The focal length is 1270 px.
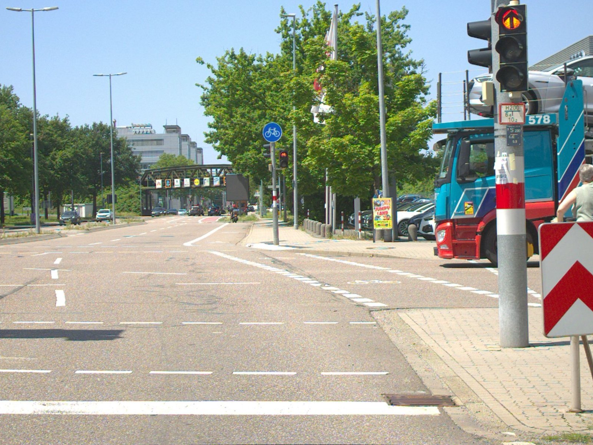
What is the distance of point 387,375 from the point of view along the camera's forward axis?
423 inches

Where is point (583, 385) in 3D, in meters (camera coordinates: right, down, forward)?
(2.27, 1.28, 10.03)

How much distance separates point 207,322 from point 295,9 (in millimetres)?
58489

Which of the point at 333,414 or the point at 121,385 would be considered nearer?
the point at 333,414

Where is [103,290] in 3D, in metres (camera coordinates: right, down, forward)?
(-3.05, 1.06, 20.03)

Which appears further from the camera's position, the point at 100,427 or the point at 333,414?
the point at 333,414

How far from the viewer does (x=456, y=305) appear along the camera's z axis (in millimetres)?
17067

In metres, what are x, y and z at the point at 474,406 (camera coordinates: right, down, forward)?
(1.23, 1.26, 8.74)

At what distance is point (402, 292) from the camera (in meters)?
19.1

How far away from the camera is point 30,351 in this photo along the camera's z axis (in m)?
12.2

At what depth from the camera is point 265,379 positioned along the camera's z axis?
10.5 m

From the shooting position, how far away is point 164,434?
8155mm

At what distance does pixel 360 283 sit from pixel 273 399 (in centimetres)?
1161

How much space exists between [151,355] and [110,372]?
1.08 m

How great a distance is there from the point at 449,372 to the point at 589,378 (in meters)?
1.20

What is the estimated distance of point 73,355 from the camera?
12035mm

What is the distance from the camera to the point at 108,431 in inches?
324

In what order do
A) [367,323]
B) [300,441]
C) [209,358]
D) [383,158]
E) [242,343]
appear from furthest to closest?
[383,158]
[367,323]
[242,343]
[209,358]
[300,441]

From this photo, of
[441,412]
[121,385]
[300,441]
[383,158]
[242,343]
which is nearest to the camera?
[300,441]

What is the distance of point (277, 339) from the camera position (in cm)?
1333

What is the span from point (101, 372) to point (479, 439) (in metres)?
4.00

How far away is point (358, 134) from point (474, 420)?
33.6m

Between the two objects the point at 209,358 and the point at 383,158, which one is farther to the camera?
the point at 383,158
